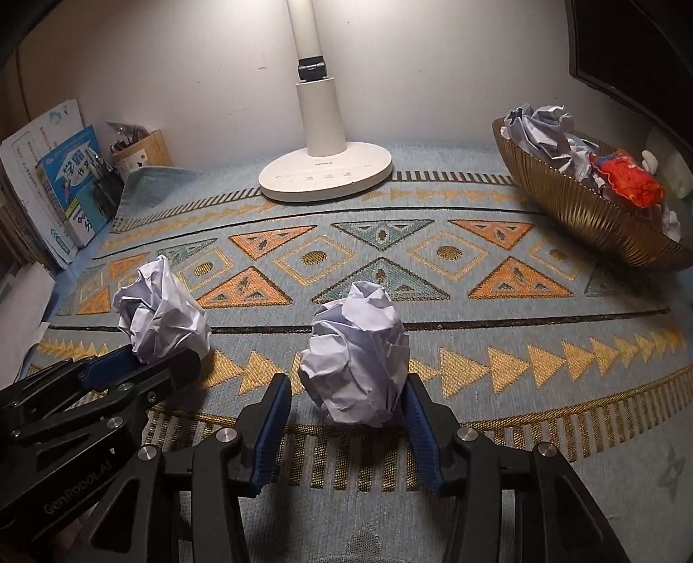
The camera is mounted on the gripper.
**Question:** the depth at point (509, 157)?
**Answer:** 19.2 centimeters.

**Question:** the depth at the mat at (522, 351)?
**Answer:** 13.1 centimeters.

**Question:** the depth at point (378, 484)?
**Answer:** 9.5 centimeters.

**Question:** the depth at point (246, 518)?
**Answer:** 8.6 centimeters.

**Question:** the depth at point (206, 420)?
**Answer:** 12.4 centimeters.

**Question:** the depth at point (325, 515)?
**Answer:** 8.7 centimeters.

